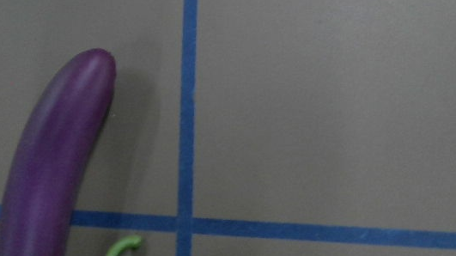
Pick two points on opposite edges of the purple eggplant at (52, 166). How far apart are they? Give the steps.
Actual span ≈ 4.0 cm
Opposite edges: (15, 155), (82, 175)
Span in pixels = sqrt((82 - 15)^2 + (175 - 155)^2) = 70 px
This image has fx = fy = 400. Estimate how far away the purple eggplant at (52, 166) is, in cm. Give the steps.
Distance from the camera = focal length * actual span / span in pixels = 400 * 4.0 / 70 = 22.9 cm
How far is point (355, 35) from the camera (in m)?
0.27
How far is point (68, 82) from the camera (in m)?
0.24
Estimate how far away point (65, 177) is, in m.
0.24
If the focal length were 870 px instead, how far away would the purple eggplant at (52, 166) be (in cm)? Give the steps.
Distance from the camera = focal length * actual span / span in pixels = 870 * 4.0 / 70 = 49.7 cm
